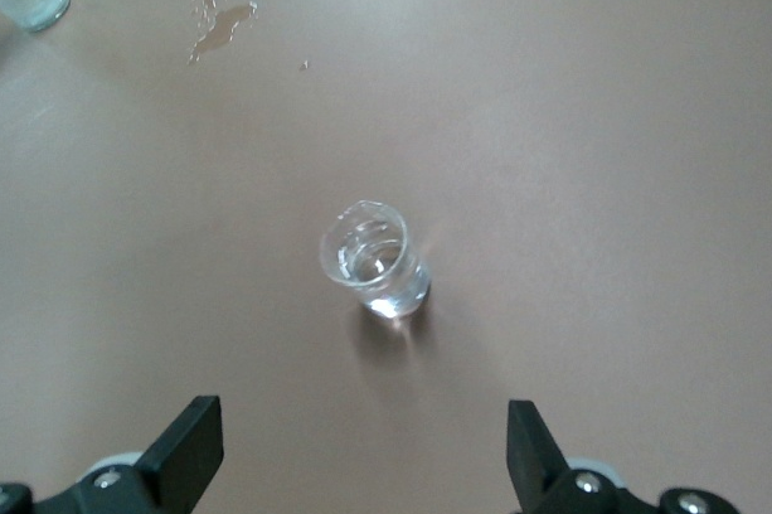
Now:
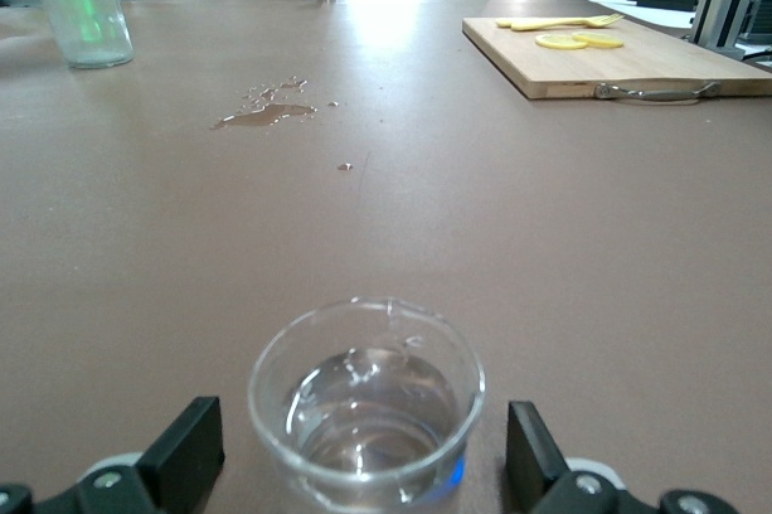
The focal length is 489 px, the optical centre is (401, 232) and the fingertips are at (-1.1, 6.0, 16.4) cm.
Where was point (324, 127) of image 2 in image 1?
[272, 27]
